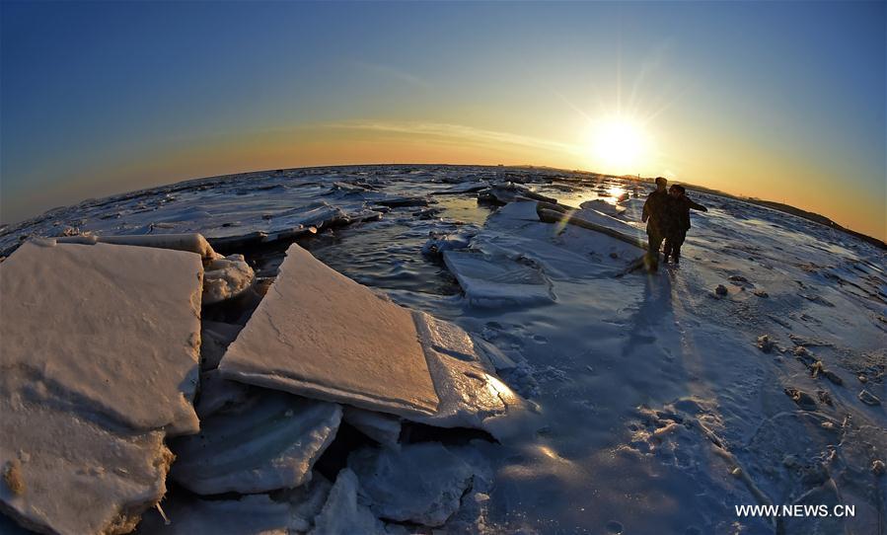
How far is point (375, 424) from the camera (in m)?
2.33
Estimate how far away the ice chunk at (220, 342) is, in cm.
264.8
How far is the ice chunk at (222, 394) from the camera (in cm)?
218.2
